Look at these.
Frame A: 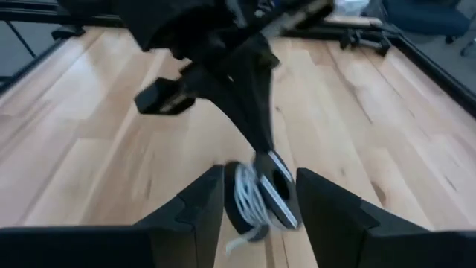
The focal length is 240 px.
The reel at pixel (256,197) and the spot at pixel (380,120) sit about 28.7 cm from each other.
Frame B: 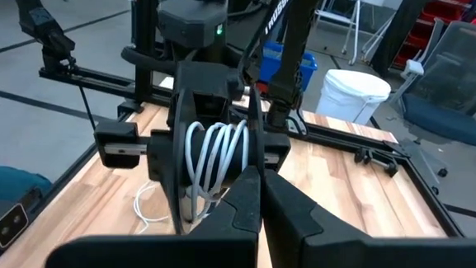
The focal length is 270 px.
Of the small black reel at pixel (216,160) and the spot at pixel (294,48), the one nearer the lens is the small black reel at pixel (216,160).
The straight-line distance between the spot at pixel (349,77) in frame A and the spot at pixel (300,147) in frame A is 22.2 cm.
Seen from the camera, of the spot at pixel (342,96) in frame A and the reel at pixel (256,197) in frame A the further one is the spot at pixel (342,96) in frame A.
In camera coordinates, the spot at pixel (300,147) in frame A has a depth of 31.2 cm.
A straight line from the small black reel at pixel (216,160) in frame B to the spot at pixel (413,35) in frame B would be 444.4 cm long.
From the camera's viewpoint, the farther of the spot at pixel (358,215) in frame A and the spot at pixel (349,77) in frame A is the spot at pixel (349,77) in frame A.
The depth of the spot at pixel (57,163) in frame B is 142.9 cm.
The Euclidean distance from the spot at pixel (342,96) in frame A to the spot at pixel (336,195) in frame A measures 36.4 cm.
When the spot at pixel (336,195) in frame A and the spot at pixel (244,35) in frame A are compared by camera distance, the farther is the spot at pixel (244,35) in frame A.
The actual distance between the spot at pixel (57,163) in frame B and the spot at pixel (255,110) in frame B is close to 164.2 cm.
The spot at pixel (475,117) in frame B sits 206.8 cm from the camera.
